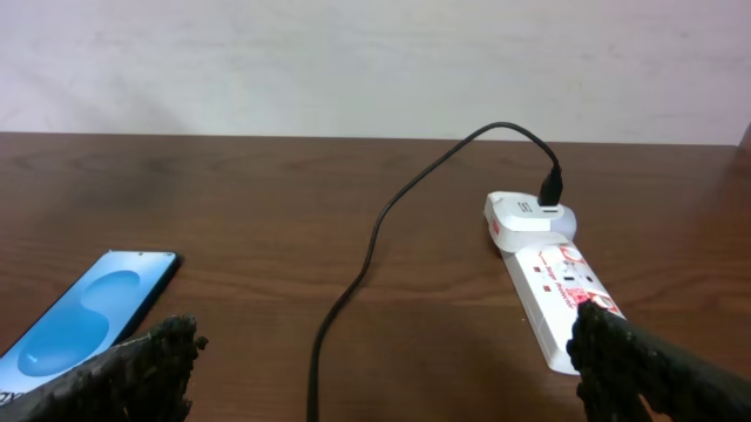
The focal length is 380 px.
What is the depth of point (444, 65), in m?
0.543
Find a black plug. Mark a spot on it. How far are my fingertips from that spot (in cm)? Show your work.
Where the fingertips would meet: pixel (371, 349), depth ≈ 9.5 cm
Black plug: pixel (552, 189), depth ≈ 33.1 cm
Forward = object depth − fingertip depth = 33.1 − 9.5 = 23.6 cm
Right of the fingertips ≈ 15.7 cm
Down from the fingertips ≈ -5.2 cm
Straight-line distance = √(forward² + right² + down²) = √(23.6² + 15.7² + (-5.2)²) = 28.8 cm
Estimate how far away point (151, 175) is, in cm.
50.2
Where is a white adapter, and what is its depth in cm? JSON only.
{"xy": [533, 229], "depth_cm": 32.3}
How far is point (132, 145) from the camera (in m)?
0.577
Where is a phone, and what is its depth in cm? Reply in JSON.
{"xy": [95, 315], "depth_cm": 29.1}
